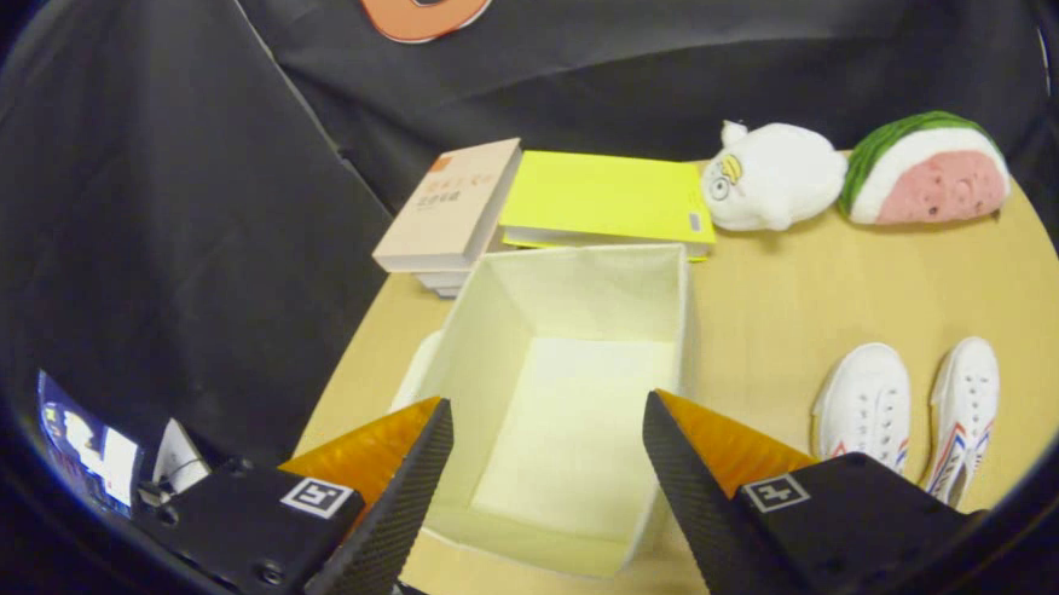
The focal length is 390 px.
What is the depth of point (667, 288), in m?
0.33
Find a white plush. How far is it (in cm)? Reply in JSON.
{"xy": [775, 173], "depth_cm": 39.8}
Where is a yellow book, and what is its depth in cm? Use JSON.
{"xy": [588, 197], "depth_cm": 49.5}
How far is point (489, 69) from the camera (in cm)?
64.8
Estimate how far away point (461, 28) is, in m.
0.59
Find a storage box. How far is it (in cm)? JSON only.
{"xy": [555, 348], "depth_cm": 43.5}
